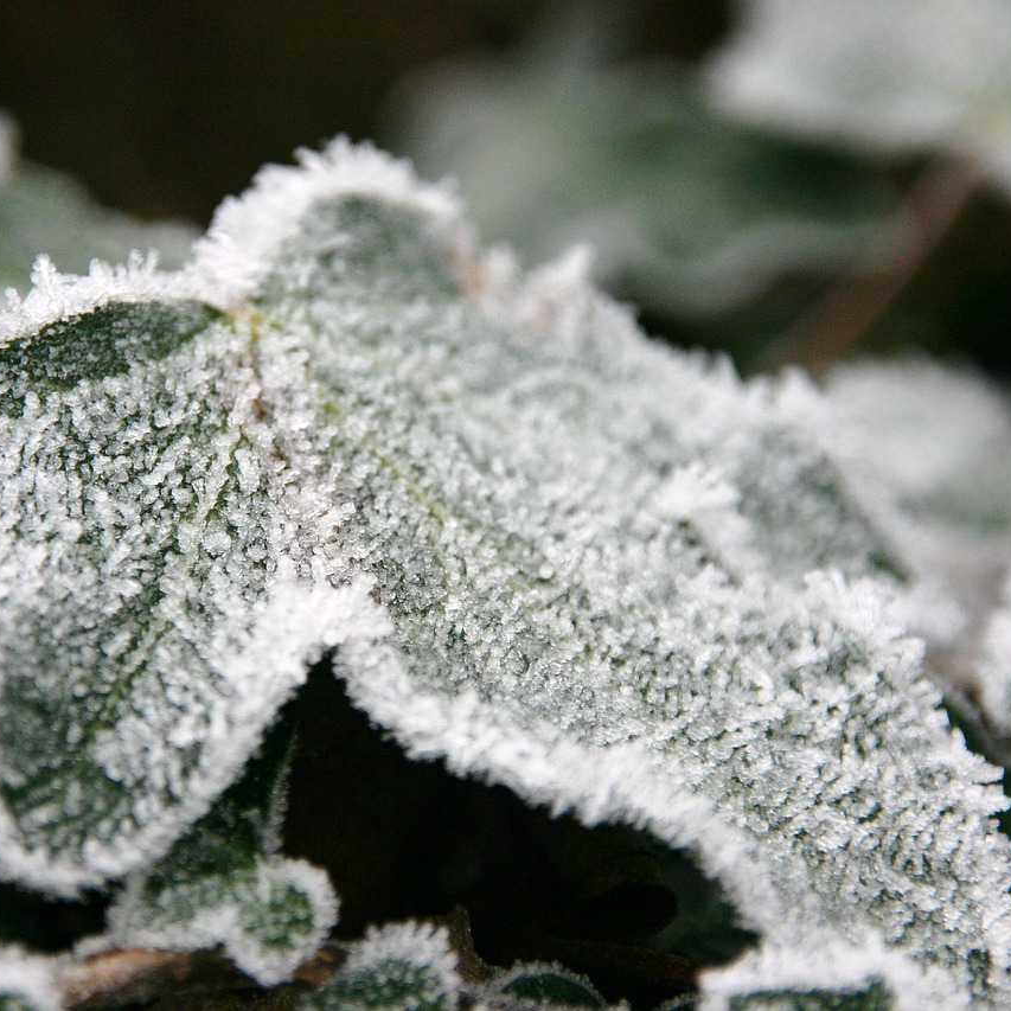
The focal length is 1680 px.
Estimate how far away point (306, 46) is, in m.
0.134
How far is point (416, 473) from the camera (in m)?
0.065
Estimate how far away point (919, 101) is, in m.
0.112
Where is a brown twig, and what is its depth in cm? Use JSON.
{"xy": [883, 279], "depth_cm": 11.4}
